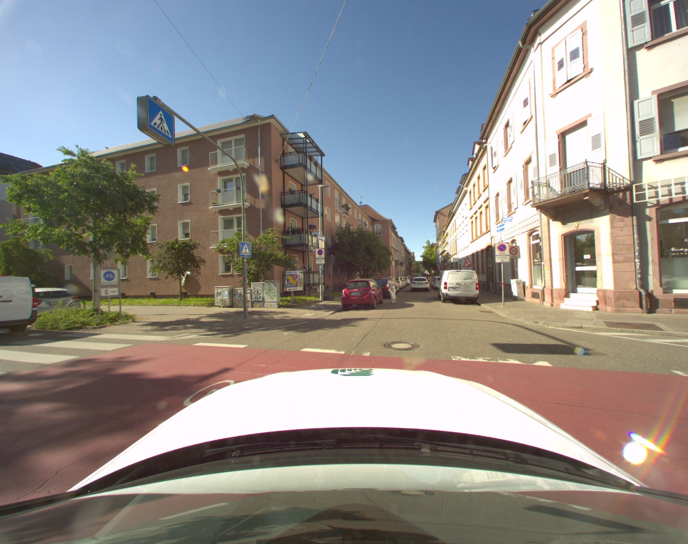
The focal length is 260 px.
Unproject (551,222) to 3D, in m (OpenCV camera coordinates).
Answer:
(8.60, -2.00, 10.91)

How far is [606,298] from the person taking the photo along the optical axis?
9213 millimetres

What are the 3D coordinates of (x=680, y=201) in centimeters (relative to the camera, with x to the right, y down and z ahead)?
(1051, -215, 815)

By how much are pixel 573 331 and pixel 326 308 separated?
9.63 metres

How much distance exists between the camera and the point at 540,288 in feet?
40.1

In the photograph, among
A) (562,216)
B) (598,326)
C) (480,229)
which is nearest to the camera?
(598,326)

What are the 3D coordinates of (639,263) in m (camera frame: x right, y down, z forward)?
(9.77, -0.22, 8.64)

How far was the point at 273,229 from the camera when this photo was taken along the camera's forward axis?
15.3 meters

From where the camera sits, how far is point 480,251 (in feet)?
79.8

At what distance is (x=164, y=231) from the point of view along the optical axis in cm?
2009

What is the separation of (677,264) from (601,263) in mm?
1828

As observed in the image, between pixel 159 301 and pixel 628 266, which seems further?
pixel 159 301

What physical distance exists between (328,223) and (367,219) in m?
21.5

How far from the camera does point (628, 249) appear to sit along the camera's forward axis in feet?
28.7

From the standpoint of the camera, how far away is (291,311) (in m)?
12.0

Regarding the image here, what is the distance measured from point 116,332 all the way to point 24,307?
2533 mm

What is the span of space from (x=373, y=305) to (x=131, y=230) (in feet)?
36.1

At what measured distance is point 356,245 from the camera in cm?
2622

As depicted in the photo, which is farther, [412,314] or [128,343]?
[412,314]

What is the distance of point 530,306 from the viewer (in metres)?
11.2

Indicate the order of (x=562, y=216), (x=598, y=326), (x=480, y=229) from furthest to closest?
1. (x=480, y=229)
2. (x=562, y=216)
3. (x=598, y=326)

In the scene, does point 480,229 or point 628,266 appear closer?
point 628,266

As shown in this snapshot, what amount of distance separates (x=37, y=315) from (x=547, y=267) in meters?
18.9
